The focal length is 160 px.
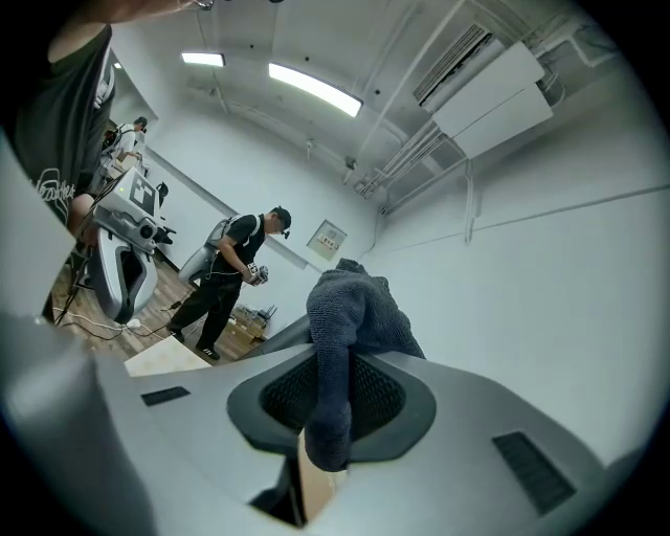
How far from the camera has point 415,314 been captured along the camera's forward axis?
1.025 meters

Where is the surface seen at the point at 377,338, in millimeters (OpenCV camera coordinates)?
(30, 49, 100)

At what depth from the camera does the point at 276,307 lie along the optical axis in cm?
250.0

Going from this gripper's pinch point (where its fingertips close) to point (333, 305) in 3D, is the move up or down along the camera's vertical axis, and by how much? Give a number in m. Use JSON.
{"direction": "up", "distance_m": 0.028}

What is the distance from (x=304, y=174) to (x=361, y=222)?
4.513 ft

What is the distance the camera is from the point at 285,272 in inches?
100.81

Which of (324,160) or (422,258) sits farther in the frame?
(324,160)

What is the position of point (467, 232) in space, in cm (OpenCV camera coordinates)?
(98.7, -24.3, 94.1)

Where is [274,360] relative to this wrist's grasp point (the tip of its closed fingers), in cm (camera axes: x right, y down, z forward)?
(-2.5, -0.2, -3.1)

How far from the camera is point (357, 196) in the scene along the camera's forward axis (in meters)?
2.817

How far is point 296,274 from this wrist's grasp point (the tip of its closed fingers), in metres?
2.561

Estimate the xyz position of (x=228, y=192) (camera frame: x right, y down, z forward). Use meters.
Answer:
(-1.832, -1.302, 2.340)

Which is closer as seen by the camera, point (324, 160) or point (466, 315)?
point (466, 315)

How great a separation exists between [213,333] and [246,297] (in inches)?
48.10

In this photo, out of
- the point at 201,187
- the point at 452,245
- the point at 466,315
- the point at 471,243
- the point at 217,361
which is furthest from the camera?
the point at 201,187

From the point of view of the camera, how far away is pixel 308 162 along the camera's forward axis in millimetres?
2629

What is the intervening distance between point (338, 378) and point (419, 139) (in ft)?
7.342

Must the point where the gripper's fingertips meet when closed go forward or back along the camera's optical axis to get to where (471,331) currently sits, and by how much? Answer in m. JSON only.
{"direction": "forward", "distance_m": 0.490}

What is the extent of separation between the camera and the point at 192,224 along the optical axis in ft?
7.347

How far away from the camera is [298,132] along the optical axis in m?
2.231

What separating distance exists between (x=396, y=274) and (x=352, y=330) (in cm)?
160.8

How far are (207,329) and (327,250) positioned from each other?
202.2 centimetres

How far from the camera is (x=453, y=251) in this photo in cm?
101.1

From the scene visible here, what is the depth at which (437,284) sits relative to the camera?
3.298 ft

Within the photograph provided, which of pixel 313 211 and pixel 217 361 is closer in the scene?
pixel 217 361

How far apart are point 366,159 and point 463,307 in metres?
2.495

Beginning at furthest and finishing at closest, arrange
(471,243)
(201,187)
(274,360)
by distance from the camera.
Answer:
(201,187) → (471,243) → (274,360)
